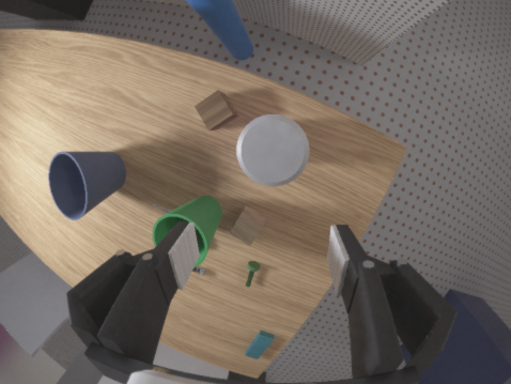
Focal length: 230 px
the block at (216, 110) depth along approach from the fingertips ... 0.161 m
fingertips to the cup at (198, 214) along approach axis ... 0.109 m
nearest to gripper (the bolt at (253, 267) | the block at (260, 344)) ... the bolt
side shift to align with the cup at (198, 214) ... left: 0.078 m
